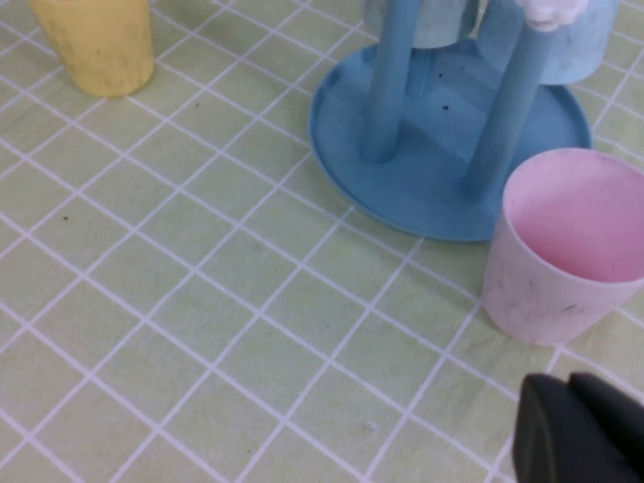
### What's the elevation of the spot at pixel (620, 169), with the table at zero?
Its height is 0.082 m.

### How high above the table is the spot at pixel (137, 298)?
It's 0.000 m up.

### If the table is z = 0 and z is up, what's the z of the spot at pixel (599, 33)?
Its height is 0.088 m.

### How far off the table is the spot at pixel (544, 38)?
It's 0.121 m up.

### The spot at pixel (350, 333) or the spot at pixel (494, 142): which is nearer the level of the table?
It's the spot at pixel (350, 333).

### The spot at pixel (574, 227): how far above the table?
Its height is 0.040 m.

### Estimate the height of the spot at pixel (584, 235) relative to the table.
Its height is 0.039 m.

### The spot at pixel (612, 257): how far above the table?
Its height is 0.042 m.

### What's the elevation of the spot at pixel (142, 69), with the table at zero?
It's 0.017 m up.

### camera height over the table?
It's 0.306 m up.

